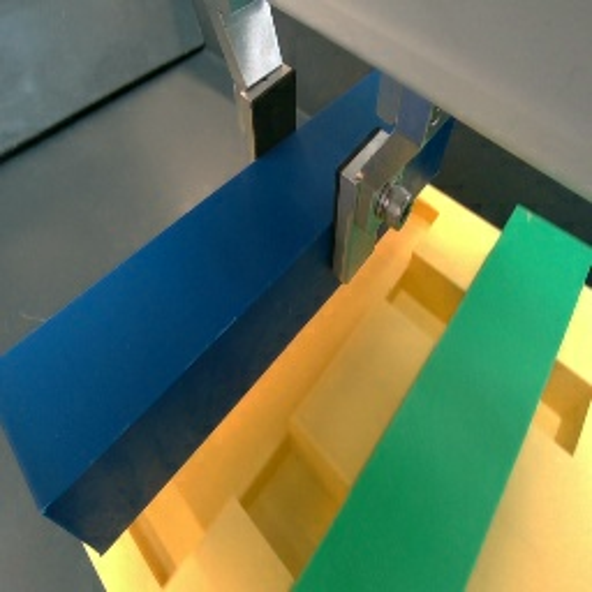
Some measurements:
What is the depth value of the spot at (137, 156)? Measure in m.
Around 0.330 m.
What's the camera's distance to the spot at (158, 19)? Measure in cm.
I'd estimate 39.9 cm.
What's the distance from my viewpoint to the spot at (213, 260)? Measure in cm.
11.2 cm.
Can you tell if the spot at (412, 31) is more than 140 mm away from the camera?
no
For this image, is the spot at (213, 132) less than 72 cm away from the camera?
yes
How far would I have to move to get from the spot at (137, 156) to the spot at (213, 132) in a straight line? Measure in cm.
My estimate is 7.2 cm.
